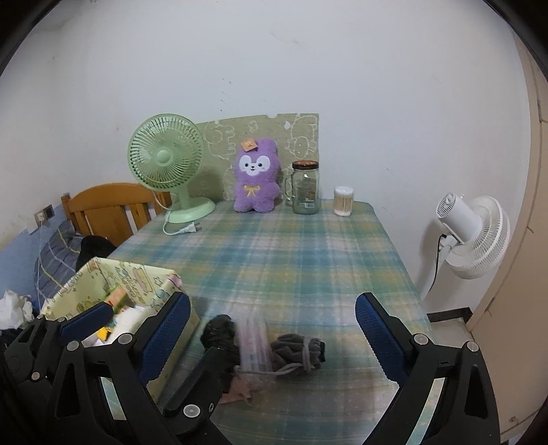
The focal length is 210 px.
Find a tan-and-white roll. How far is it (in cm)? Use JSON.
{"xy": [343, 200], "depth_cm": 54.5}
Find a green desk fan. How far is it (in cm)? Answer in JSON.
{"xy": [166, 145], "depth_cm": 45.9}
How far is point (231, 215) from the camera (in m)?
0.618
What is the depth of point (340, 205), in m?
0.559
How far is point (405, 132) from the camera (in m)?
0.518
